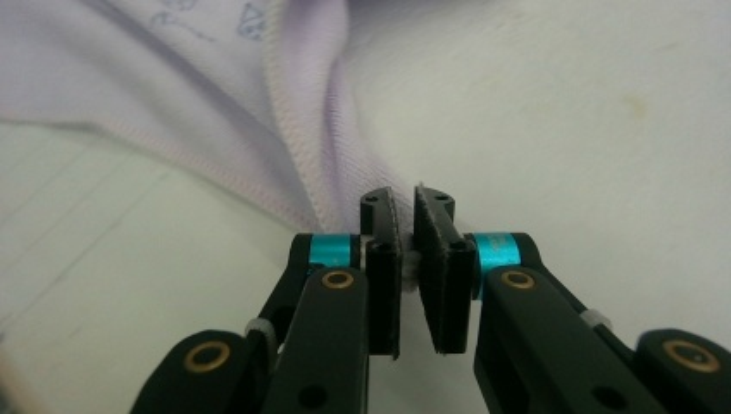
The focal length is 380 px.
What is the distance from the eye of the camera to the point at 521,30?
152mm

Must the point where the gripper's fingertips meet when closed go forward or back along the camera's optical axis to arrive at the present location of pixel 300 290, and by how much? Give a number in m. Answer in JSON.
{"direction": "back", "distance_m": 0.039}

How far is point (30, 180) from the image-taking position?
0.482ft

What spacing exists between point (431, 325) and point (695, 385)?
0.044m

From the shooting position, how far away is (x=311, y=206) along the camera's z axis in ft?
0.369

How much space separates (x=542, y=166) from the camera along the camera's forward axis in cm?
12.5

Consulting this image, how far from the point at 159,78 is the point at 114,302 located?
8.4 cm

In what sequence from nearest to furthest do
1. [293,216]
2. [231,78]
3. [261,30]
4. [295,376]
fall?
[295,376]
[293,216]
[231,78]
[261,30]

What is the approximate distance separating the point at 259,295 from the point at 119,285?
0.160 ft

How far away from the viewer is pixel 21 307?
0.123m

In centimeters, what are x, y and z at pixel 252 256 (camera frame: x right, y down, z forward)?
(-3.7, 1.6, 12.3)

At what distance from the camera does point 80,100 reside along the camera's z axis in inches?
6.01

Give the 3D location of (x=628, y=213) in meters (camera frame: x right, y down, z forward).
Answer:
(0.082, 0.002, 0.116)

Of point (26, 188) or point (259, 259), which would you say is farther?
point (26, 188)

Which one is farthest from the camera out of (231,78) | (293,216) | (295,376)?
(231,78)

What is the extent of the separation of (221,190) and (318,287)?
0.237 feet

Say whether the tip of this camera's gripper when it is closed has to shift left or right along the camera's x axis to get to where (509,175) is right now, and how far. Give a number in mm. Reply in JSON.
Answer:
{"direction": "right", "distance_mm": 39}

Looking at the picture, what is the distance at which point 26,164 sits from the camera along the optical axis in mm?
151

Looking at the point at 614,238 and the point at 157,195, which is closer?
the point at 614,238

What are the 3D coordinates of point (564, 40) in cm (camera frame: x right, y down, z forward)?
(7.9, -6.6, 14.7)

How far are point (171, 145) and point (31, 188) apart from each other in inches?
2.46

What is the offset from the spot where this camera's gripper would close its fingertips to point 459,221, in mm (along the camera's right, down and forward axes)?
(21, -2, 8)

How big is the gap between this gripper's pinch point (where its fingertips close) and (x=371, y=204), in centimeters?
2.1

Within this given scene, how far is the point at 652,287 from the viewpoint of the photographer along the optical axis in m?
0.106

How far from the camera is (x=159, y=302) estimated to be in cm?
12.0

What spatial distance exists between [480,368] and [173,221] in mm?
111
